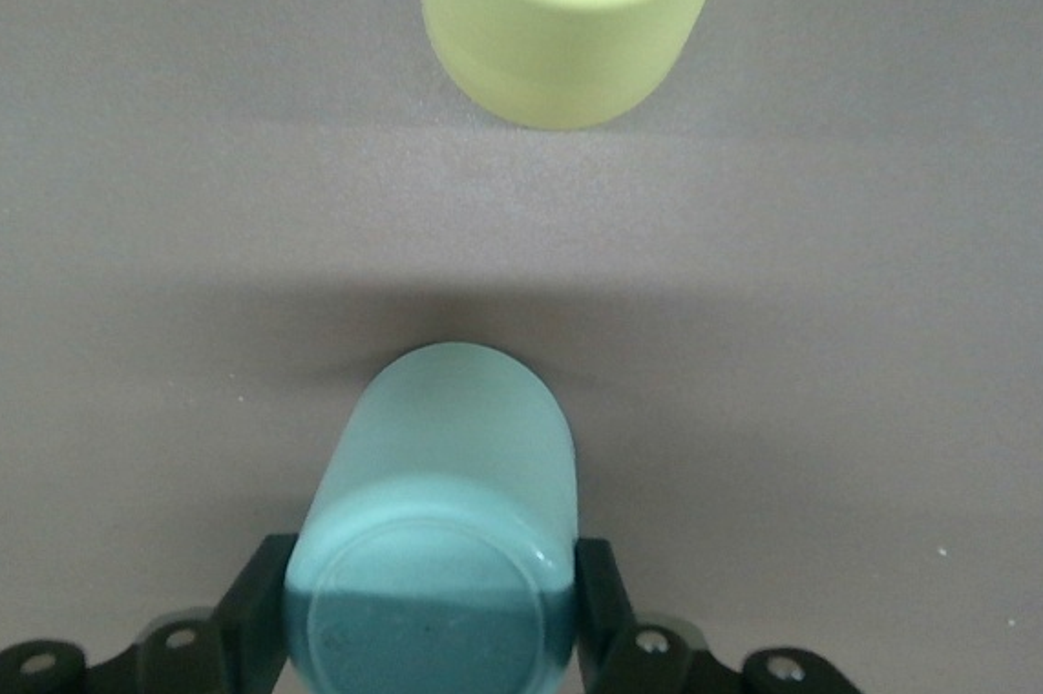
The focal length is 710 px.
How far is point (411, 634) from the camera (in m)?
0.128
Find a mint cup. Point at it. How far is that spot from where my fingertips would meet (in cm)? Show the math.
Where the fingertips would meet: at (442, 574), depth ≈ 16.4 cm
Mint cup: at (430, 574), depth ≈ 12.6 cm
Forward = object depth - fingertip depth = 12.6 - 16.4 = -3.8 cm
Right of the fingertips ≈ 0.0 cm
Down from the fingertips ≈ -1.4 cm
Distance = sqrt(forward^2 + right^2 + down^2) = sqrt((-3.8)^2 + 0.0^2 + (-1.4)^2) = 4.0 cm
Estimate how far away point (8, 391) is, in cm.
21.0
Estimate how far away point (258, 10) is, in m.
0.196
